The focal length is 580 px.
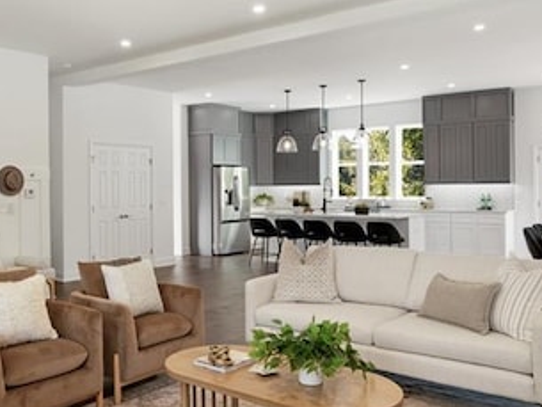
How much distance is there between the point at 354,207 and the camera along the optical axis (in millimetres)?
10919

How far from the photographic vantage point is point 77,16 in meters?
5.53

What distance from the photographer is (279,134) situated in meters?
12.6

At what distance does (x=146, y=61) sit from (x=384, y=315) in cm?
466

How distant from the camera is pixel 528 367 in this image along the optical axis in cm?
346

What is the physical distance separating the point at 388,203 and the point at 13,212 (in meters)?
7.04

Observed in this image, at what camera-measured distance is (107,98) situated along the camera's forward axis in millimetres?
9008

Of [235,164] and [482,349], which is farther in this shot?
[235,164]

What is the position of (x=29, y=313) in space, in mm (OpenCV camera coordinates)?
(-1496, 680, 3472)

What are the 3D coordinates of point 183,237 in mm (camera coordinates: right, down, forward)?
(-1765, 674, 11482)

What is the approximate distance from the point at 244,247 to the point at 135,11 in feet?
22.9

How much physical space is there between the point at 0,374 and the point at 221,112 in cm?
879

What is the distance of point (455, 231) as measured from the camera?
33.1 ft

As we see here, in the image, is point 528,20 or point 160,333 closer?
point 160,333

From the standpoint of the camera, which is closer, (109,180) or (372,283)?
(372,283)

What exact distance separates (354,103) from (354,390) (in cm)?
924

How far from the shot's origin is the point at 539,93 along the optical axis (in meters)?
9.87

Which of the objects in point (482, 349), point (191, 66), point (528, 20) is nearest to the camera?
point (482, 349)

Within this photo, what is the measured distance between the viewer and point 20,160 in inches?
275

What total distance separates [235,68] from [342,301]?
429 cm

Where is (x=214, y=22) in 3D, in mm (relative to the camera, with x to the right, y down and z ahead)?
(-593, -1864, 5870)

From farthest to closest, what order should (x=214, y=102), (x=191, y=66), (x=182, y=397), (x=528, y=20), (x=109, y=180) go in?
(x=214, y=102) → (x=109, y=180) → (x=191, y=66) → (x=528, y=20) → (x=182, y=397)

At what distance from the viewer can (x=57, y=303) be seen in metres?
3.82
